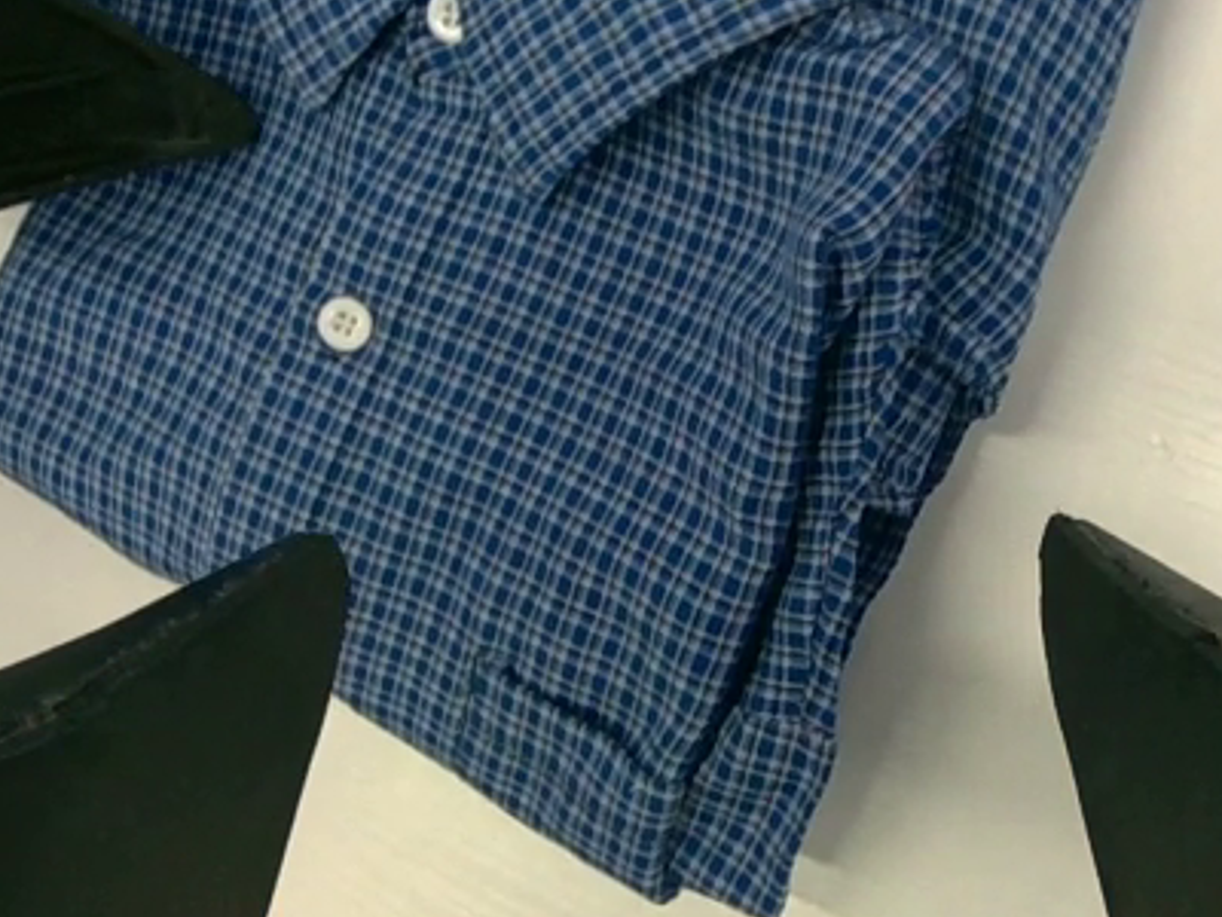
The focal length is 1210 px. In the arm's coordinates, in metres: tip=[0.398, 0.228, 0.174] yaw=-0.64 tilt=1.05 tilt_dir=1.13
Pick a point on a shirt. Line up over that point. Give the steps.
Shirt: pixel (606, 294)
Where the gripper would land: (894, 555)
Offset right in the image ≈ -0.061 m
Offset up in the image ≈ 0.058 m
Image right, in the arm's axes = (cos(yaw), sin(yaw)) = (cos(-0.64), sin(-0.64)) = (0.802, -0.597)
Image up, in the arm's axes = (-sin(yaw), cos(yaw)) = (0.597, 0.802)
Move = offset right × image right + offset up × image up = -0.061 × (0.802, -0.597) + 0.058 × (0.597, 0.802) = (-0.014, 0.083) m
Target = tip + move = (0.398, 0.228) + (-0.014, 0.083) = (0.384, 0.311) m
Distance to move = √((-0.014)² + 0.083²) = 0.084 m
Lined up to begin with (within 0.02 m)? 0.084 ≥ 0.02, so no
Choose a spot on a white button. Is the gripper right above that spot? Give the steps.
White button: pixel (340, 319)
Where the gripper would land: (894, 555)
Offset right in the image ≈ -0.130 m
Offset up in the image ≈ 0.058 m
Image right, in the arm's axes = (cos(yaw), sin(yaw)) = (cos(-0.64), sin(-0.64)) = (0.802, -0.597)
Image up, in the arm's axes = (-sin(yaw), cos(yaw)) = (0.597, 0.802)
Move = offset right × image right + offset up × image up = -0.130 × (0.802, -0.597) + 0.058 × (0.597, 0.802) = (-0.070, 0.124) m
Target = tip + move = (0.398, 0.228) + (-0.070, 0.124) = (0.328, 0.352) m
Distance to move = √((-0.070)² + 0.124²) = 0.142 m
Lined up (within 0.02 m)? 0.142 ≥ 0.02, so no
